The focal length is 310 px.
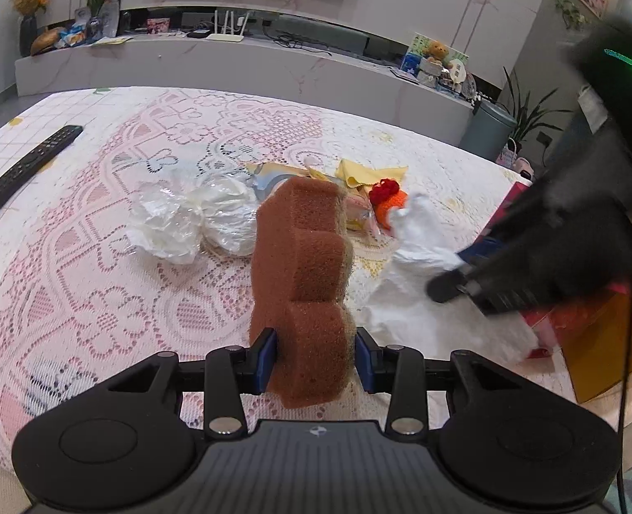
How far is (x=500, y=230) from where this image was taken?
0.569ft

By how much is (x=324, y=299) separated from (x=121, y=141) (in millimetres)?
345

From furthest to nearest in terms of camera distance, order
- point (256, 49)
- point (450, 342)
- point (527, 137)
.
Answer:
point (527, 137) → point (256, 49) → point (450, 342)

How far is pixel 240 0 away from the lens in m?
1.236

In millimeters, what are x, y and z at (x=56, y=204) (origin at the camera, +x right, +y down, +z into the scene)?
(-260, -53, 226)

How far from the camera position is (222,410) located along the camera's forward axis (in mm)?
68

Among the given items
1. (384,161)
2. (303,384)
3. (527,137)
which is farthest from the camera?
(527,137)

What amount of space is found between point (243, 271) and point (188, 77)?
162.0 cm

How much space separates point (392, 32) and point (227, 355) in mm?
1904

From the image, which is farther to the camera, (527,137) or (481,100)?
(527,137)

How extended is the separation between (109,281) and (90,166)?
0.177 metres

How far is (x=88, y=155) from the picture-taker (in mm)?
284

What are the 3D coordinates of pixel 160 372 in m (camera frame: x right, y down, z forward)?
(-0.045, 0.033, 0.077)

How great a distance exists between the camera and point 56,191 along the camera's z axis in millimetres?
237

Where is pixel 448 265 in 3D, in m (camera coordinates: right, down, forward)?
(0.081, 0.005, 0.179)

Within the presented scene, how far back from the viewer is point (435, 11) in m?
1.263

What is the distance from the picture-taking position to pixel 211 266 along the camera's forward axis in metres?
0.226

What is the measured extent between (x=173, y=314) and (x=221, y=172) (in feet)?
0.570

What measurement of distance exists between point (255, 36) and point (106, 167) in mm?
1569

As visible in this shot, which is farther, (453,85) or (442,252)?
(453,85)

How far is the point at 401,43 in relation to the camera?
1.440m

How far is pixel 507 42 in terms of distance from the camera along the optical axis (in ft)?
4.352

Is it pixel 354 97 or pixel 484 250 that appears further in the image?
pixel 354 97
